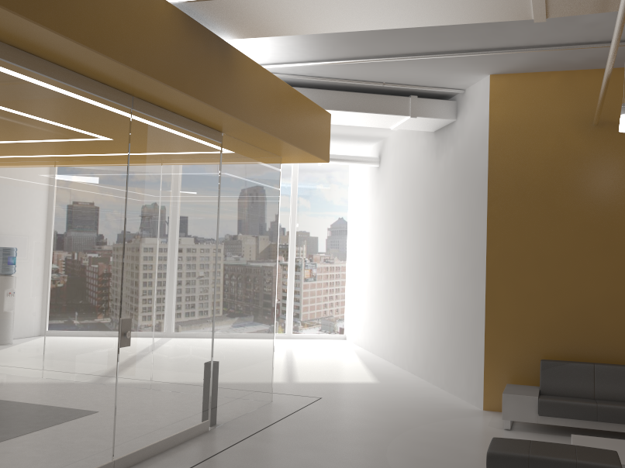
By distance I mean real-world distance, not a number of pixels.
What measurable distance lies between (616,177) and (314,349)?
26.4ft

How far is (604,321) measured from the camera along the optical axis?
8.62 meters

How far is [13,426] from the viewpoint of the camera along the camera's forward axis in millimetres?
4873

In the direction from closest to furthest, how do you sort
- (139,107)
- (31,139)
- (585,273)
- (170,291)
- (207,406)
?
(31,139) → (139,107) → (170,291) → (207,406) → (585,273)

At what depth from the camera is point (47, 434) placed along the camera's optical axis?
5199 mm

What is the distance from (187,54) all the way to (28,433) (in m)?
3.29

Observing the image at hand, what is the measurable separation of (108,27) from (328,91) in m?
5.40

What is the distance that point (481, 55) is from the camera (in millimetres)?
8429

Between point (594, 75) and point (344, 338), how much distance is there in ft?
32.2

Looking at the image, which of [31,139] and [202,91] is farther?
[202,91]

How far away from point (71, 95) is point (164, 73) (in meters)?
0.76

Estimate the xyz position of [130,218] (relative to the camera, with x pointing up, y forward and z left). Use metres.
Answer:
(0.14, 6.11, 1.61)

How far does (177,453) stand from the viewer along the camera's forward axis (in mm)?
6641

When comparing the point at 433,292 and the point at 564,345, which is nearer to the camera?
the point at 564,345

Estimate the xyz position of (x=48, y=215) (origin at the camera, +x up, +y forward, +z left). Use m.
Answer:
(0.14, 5.14, 1.96)

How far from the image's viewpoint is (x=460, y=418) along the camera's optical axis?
8.57m

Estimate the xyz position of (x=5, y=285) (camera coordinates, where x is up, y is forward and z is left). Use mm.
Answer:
(-352, 4763, 2105)

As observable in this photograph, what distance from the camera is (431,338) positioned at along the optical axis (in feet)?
36.3

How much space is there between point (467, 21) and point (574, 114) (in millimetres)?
3581

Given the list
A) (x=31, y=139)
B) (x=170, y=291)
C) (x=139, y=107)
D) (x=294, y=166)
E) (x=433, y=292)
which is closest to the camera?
(x=31, y=139)

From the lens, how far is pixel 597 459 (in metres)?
5.34

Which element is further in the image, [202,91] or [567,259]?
[567,259]

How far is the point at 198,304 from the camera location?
7.30 meters
